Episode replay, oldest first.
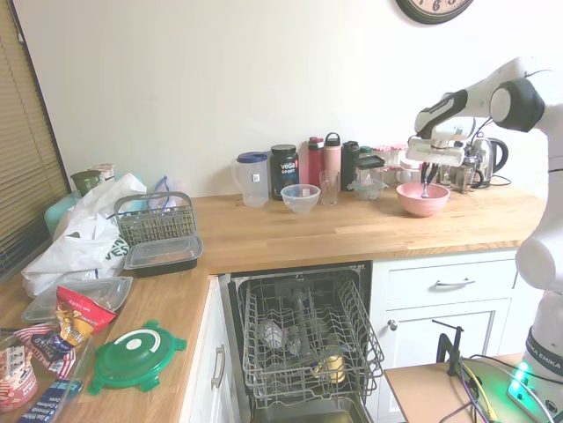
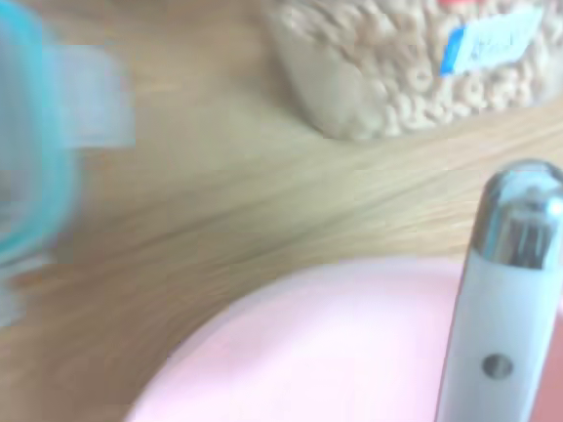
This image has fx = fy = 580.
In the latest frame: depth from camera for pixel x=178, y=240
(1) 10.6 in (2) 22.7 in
1
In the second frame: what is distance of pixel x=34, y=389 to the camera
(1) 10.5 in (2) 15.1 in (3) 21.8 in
1
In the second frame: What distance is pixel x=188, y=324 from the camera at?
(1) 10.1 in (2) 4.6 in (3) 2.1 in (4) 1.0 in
1
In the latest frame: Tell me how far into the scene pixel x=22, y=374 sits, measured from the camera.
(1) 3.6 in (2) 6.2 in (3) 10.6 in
3
